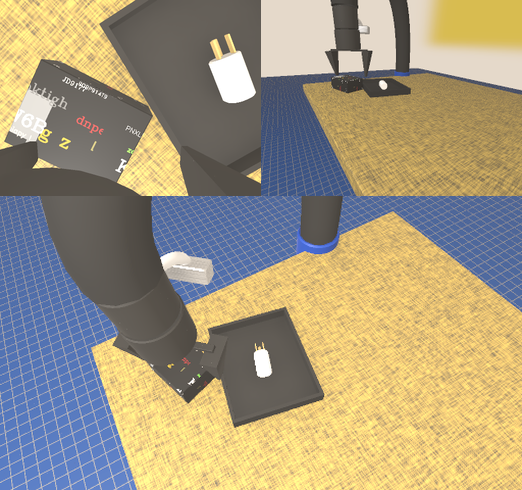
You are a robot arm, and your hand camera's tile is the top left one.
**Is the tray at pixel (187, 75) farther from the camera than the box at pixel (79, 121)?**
yep

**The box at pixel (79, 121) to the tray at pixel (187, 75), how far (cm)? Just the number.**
10.5

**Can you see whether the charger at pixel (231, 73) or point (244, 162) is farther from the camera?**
point (244, 162)

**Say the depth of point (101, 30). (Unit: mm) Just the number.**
186

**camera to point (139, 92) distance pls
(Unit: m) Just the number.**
0.194

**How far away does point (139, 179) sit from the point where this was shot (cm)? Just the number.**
20.6

